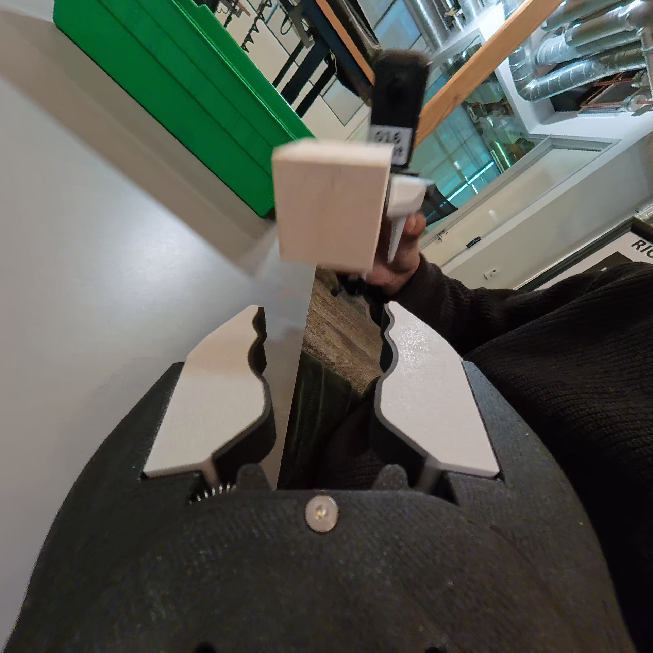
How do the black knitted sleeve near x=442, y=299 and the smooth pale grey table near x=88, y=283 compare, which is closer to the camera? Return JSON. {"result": "smooth pale grey table"}
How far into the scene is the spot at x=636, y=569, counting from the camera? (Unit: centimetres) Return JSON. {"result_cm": 15.1}
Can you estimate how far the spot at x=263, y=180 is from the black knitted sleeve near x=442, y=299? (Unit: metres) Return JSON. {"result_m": 0.285}
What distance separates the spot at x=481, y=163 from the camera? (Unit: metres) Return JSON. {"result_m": 4.737}
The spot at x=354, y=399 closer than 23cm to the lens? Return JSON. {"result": false}
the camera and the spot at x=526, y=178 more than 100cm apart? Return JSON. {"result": true}
